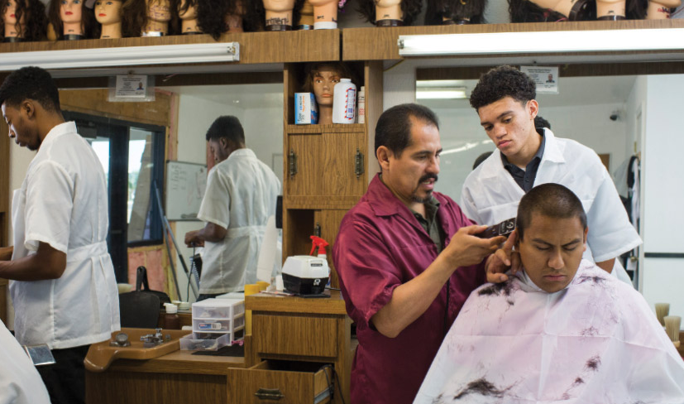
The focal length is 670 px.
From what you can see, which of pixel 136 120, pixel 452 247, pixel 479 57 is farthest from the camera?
pixel 136 120

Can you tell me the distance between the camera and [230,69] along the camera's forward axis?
349 centimetres

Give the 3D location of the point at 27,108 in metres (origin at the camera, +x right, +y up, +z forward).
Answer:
(-1.25, 0.37, 2.72)

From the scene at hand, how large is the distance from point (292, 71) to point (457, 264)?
179cm

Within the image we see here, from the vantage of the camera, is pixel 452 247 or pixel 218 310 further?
pixel 218 310

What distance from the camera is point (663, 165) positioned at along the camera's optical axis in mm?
3114

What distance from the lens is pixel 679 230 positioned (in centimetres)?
308

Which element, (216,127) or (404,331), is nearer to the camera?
(404,331)

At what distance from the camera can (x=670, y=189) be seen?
3.10 meters

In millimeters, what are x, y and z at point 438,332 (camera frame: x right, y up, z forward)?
(276, -372, 1894)

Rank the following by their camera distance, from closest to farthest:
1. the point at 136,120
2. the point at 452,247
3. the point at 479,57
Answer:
the point at 452,247 < the point at 479,57 < the point at 136,120

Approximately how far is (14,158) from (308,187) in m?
1.87

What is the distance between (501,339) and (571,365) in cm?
20

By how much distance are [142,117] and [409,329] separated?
2335mm

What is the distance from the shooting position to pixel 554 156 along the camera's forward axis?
2348mm

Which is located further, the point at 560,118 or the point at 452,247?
the point at 560,118

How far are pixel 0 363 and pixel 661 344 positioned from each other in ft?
5.32

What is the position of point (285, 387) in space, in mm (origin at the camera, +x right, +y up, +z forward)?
(-212, -698, 2518)

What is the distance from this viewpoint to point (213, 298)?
11.1ft

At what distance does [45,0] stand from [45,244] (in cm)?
190

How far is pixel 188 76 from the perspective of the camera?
3.58 metres

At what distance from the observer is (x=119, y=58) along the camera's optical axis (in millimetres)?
3216

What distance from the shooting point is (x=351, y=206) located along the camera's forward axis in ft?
9.93
